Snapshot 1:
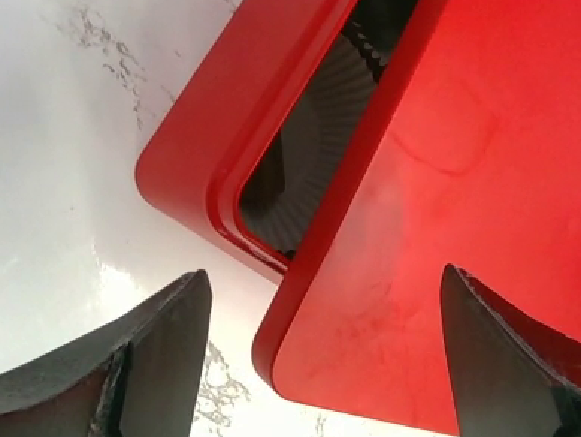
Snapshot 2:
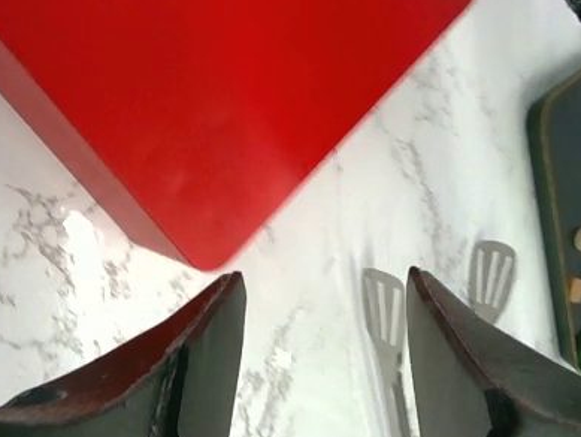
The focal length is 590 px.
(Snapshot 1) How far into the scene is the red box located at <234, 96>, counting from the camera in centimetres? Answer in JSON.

{"value_cm": 16.8}

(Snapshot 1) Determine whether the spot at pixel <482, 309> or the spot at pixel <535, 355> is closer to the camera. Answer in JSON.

{"value": "spot at pixel <535, 355>"}

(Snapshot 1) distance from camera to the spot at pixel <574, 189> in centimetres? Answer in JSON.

{"value_cm": 20.4}

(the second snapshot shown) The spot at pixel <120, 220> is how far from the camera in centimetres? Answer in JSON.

{"value_cm": 29.0}

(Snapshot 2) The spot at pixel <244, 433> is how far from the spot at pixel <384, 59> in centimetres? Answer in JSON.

{"value_cm": 24.1}

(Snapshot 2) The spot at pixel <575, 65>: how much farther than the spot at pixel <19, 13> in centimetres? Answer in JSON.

{"value_cm": 35.6}

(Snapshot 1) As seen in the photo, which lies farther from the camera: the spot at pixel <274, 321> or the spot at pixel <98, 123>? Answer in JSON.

{"value": "spot at pixel <98, 123>"}

